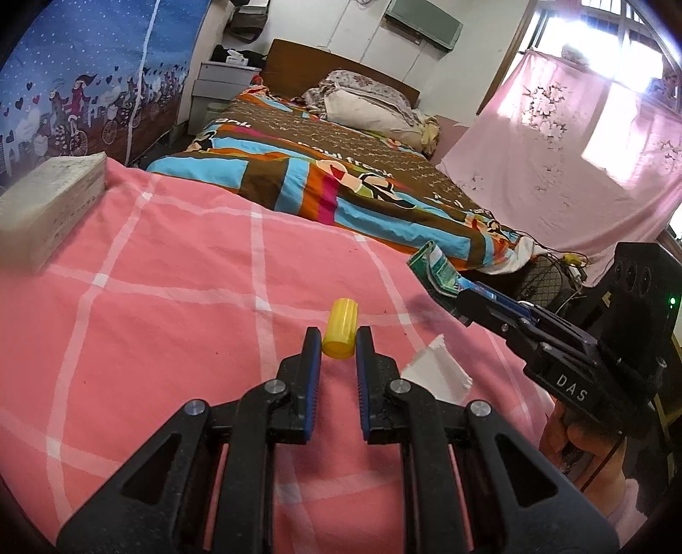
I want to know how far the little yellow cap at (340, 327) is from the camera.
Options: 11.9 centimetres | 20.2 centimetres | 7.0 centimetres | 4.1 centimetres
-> 11.9 centimetres
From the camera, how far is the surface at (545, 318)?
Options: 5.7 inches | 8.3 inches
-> 5.7 inches
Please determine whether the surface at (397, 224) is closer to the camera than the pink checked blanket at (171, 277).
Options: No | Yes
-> No
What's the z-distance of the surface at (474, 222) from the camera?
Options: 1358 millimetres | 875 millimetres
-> 875 millimetres
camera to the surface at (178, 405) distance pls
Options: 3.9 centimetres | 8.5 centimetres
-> 8.5 centimetres
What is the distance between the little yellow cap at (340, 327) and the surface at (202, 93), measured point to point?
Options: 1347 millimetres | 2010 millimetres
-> 2010 millimetres
